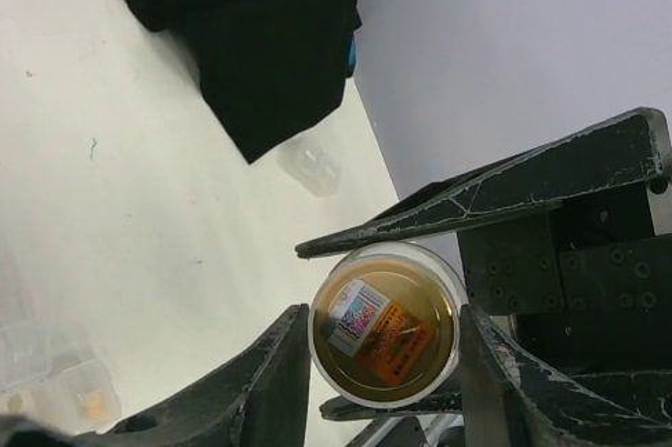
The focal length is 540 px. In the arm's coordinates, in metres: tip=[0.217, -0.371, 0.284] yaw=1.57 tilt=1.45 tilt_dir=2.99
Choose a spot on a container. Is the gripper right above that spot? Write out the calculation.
Container: at (382, 320)
Where the gripper would land: (384, 316)
Error right in the image ≈ -0.008 m
Error up in the image ≈ -0.005 m
Image right, in the arm's axes = (cos(yaw), sin(yaw)) = (cos(1.57), sin(1.57)) = (0.001, 1.000)
Image up, in the arm's axes = (-sin(yaw), cos(yaw)) = (-1.000, 0.001)
Move = error right * image right + error up * image up = -0.008 * (0.001, 1.000) + (-0.005) * (-1.000, 0.001) = (0.005, -0.008) m
Target = tip + move = (0.217, -0.371) + (0.005, -0.008) = (0.222, -0.379) m
Distance to move = sqrt(0.005^2 + (-0.008)^2) = 0.009 m
Lined up (within 0.02 m)? 0.009 < 0.02, so yes
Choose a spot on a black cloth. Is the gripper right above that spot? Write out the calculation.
Black cloth: at (267, 20)
Where the gripper would land: (384, 316)
Error right in the image ≈ 0.074 m, ignoring height (the point only appears left of the landing spot because of the viewpoint)
Error up in the image ≈ 0.341 m
Image right, in the arm's axes = (cos(yaw), sin(yaw)) = (cos(1.57), sin(1.57)) = (0.001, 1.000)
Image up, in the arm's axes = (-sin(yaw), cos(yaw)) = (-1.000, 0.001)
Move = error right * image right + error up * image up = 0.074 * (0.001, 1.000) + 0.341 * (-1.000, 0.001) = (-0.341, 0.074) m
Target = tip + move = (0.217, -0.371) + (-0.341, 0.074) = (-0.124, -0.297) m
Distance to move = sqrt((-0.341)^2 + 0.074^2) = 0.349 m
Lined up (within 0.02 m)? 0.349 >= 0.02, so no
